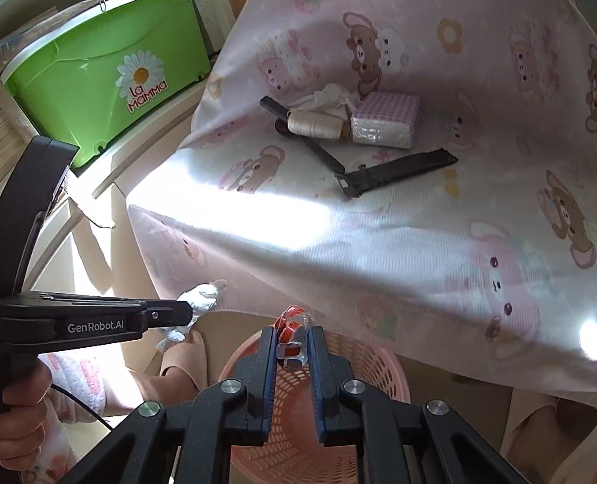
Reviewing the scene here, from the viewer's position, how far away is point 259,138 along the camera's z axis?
0.891 feet

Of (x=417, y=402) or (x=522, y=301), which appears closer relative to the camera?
(x=522, y=301)

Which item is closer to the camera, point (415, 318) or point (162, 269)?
point (415, 318)

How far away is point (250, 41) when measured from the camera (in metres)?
0.231

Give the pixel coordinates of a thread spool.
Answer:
(315, 123)

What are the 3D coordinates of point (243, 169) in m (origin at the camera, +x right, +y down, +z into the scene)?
(-0.049, -0.066, 0.235)

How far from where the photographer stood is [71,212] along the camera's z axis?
0.315 metres

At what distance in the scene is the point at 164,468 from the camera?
45mm

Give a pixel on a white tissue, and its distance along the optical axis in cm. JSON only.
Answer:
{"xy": [333, 96], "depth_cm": 23.3}

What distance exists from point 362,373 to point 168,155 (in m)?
0.531

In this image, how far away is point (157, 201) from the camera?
0.793ft

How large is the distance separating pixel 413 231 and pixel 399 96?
6.09 inches

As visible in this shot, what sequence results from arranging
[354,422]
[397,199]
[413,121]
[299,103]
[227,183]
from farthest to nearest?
1. [299,103]
2. [227,183]
3. [413,121]
4. [397,199]
5. [354,422]

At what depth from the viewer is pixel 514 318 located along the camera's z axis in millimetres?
101

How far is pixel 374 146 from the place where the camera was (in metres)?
0.217

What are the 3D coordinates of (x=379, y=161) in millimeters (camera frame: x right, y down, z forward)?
(63, -63, 199)

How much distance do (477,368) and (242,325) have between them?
55.2cm

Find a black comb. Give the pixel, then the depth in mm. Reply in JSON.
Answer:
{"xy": [399, 173], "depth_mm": 181}

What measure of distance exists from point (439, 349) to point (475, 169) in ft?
0.455

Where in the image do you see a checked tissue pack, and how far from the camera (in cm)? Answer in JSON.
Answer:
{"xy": [385, 118], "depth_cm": 19.5}

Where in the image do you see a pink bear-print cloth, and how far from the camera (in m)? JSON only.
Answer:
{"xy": [425, 241], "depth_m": 0.143}

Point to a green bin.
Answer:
[108,65]

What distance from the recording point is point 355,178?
0.607 feet
